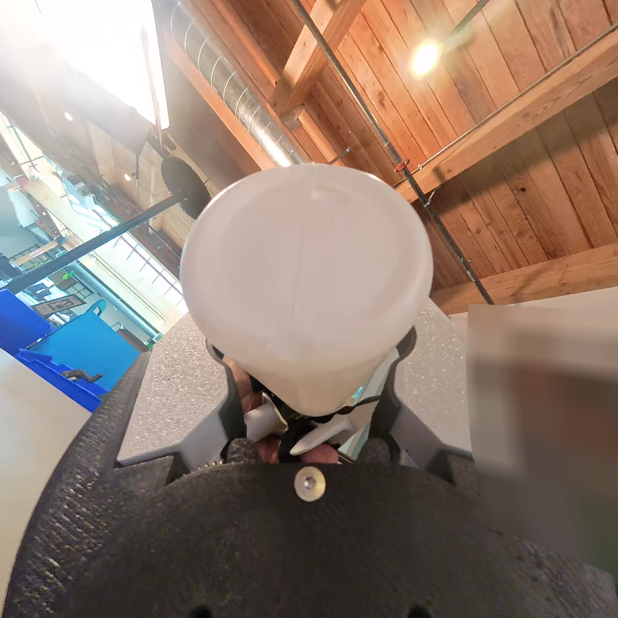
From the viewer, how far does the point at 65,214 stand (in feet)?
16.023

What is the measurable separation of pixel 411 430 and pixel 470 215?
2.728m

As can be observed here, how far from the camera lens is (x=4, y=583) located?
0.136 m

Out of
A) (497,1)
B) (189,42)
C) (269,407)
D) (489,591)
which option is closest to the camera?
(489,591)

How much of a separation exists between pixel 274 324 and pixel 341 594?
49 mm

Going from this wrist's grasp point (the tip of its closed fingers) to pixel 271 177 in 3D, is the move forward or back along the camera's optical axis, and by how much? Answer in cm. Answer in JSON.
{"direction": "back", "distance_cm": 6.7}

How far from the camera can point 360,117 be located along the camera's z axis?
7.285 feet

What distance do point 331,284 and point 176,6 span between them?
2.657m

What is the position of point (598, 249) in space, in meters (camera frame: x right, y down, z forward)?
(2.131, -0.435, 1.909)

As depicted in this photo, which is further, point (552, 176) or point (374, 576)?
point (552, 176)

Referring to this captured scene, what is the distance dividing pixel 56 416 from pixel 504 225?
2.818m

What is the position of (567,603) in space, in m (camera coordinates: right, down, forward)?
(0.040, 0.045, 0.040)

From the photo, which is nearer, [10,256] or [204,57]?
[204,57]

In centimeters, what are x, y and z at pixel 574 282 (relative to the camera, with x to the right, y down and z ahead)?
(188.0, -19.1, 183.9)

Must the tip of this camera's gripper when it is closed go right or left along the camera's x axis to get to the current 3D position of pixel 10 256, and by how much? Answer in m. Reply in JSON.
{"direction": "left", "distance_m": 5.328}

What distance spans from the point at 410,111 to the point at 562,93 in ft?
3.146

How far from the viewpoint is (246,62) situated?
2345mm

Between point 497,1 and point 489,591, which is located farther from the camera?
point 497,1

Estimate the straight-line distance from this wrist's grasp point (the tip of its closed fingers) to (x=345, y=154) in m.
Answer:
2.723

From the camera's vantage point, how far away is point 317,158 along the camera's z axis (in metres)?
2.599

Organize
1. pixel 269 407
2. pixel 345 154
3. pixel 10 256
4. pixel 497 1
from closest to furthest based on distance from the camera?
pixel 269 407 → pixel 497 1 → pixel 345 154 → pixel 10 256

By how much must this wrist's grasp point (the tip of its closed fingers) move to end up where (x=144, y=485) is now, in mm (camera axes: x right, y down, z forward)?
(-35, 53, -98)

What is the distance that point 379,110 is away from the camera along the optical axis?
6.899 feet

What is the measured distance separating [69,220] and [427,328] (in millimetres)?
6837

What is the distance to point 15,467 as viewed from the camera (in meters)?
0.220

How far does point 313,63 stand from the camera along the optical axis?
1900mm

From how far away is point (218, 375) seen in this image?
78mm
